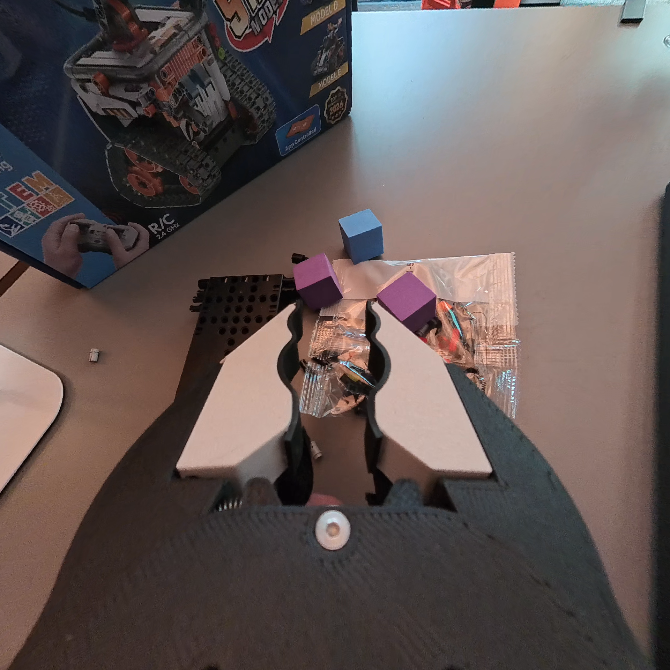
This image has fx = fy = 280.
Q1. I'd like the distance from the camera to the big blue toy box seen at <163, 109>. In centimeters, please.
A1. approx. 19.5 centimeters

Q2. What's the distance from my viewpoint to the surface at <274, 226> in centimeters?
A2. approx. 25.1 centimeters

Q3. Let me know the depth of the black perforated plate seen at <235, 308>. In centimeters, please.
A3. approx. 19.2 centimeters

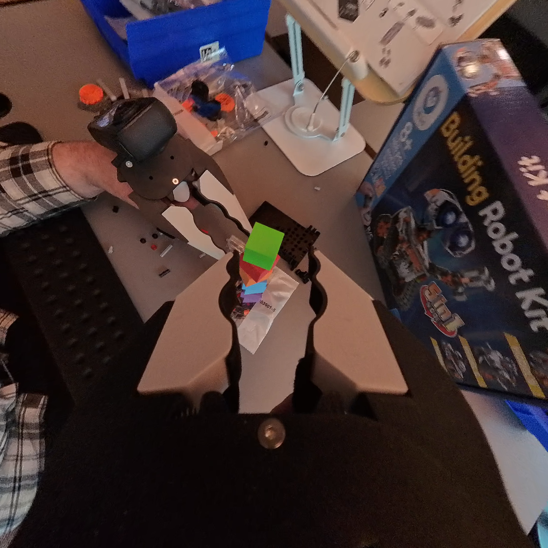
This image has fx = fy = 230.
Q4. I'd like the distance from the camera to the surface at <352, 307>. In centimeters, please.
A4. approx. 8.9 centimeters

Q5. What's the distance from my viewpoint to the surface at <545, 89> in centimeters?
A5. approx. 88.6 centimeters

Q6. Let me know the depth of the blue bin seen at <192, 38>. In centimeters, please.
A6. approx. 41.0 centimeters

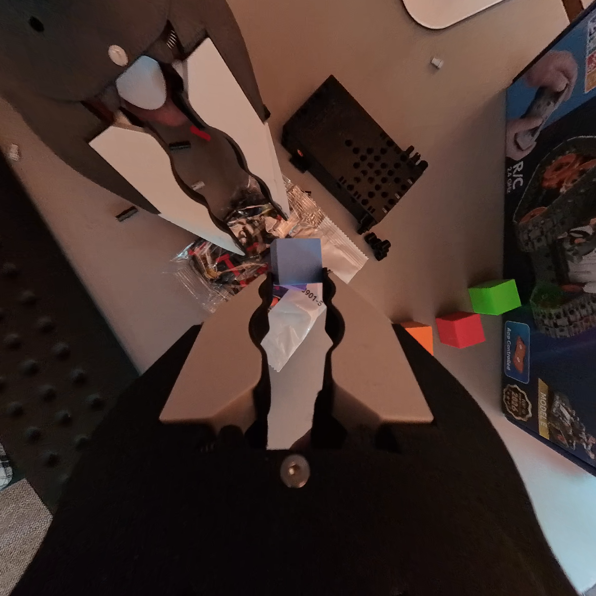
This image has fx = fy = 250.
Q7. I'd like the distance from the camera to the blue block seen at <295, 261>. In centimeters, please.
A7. approx. 13.5 centimeters

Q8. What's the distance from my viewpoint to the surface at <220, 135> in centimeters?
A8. approx. 20.7 centimeters

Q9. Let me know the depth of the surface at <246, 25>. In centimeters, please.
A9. approx. 20.5 centimeters

